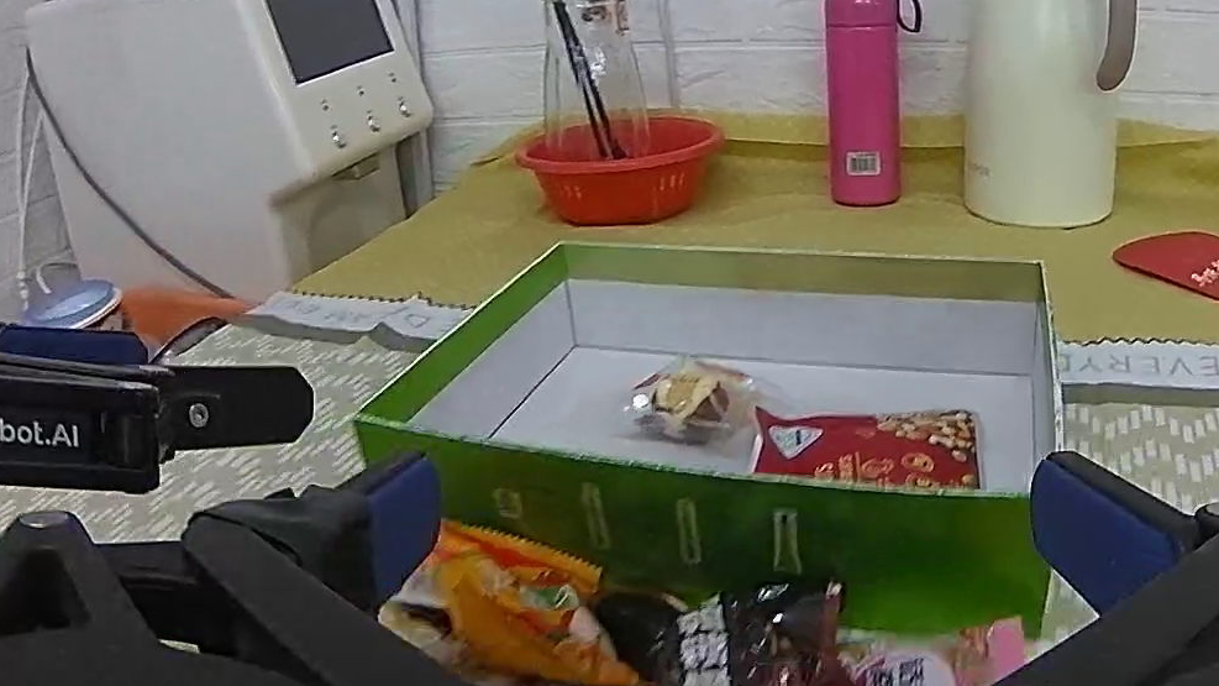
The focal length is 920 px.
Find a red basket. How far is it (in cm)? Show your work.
Location: (651, 186)
Endpoints: (541, 187), (710, 159)
Apparent size = √((710 - 541)² + (187 - 159)²) = 171 px
Physical size ≈ 14.7 cm
Depth = focal length · physical size / apparent size = 920 · 14.7 / 171 = 79.1 cm
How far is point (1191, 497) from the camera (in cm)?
36.9
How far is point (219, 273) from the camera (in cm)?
84.6
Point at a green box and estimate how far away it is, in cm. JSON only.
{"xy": [514, 403], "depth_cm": 48.3}
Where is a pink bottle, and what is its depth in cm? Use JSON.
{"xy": [863, 1], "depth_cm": 76.1}
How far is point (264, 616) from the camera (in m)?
0.07
